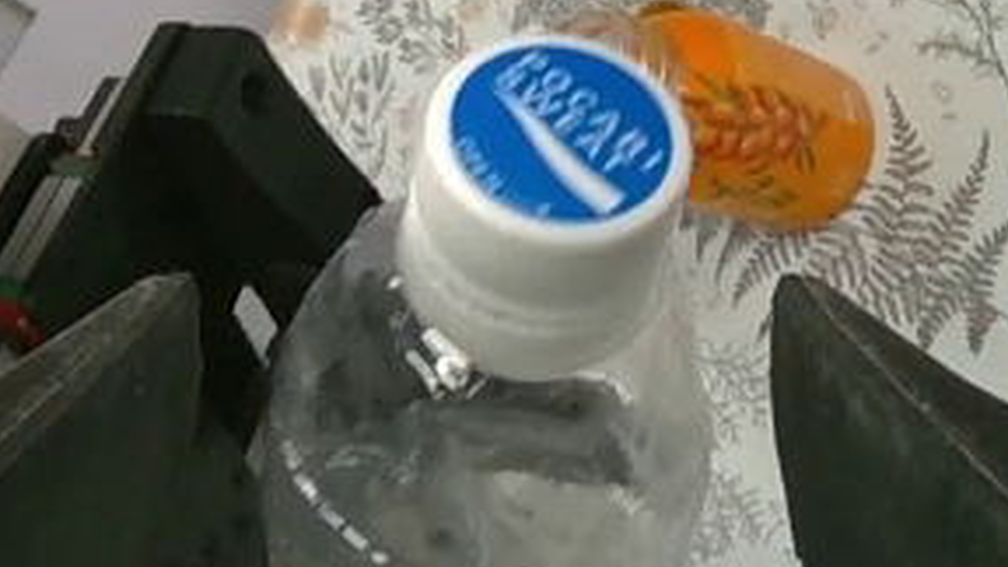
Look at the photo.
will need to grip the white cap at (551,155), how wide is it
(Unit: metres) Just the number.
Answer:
0.027
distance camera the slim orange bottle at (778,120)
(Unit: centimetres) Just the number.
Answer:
43.9
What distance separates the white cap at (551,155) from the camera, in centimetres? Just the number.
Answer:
14.1
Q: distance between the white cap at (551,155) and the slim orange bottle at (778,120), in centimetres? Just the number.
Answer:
31.0
